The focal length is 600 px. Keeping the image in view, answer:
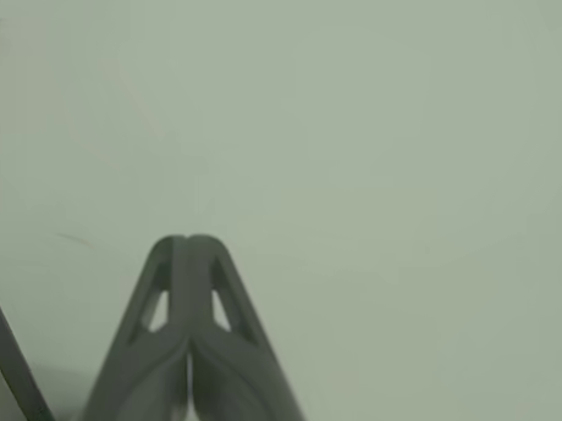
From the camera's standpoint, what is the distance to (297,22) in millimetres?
532

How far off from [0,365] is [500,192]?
686 mm

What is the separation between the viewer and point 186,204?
2.137ft

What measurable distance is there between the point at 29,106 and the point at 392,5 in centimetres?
36.6

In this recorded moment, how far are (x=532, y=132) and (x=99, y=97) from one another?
410 millimetres

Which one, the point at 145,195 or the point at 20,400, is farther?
the point at 20,400

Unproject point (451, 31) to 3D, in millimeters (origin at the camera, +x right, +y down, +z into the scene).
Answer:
(145, -154, 531)

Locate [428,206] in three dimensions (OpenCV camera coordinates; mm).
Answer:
(147, -4, 637)

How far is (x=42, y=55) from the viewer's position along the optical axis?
557 millimetres

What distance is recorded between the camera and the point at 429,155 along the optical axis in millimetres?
603

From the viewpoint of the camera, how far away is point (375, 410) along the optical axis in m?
0.82

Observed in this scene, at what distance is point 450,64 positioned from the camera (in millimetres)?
548

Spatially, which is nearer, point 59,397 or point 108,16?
point 108,16

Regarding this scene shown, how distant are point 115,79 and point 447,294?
1.402 feet

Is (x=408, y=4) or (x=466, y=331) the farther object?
(x=466, y=331)

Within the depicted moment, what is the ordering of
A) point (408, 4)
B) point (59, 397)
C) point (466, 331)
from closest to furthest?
point (408, 4) < point (466, 331) < point (59, 397)

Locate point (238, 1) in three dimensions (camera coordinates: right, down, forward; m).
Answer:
(-0.037, -0.184, 0.522)

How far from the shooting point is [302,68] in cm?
55.6

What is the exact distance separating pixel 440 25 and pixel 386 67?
5.7cm

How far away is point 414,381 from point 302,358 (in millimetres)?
140

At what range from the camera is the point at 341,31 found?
1.754ft

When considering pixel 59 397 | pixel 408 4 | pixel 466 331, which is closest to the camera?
pixel 408 4

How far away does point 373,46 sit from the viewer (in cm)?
54.1
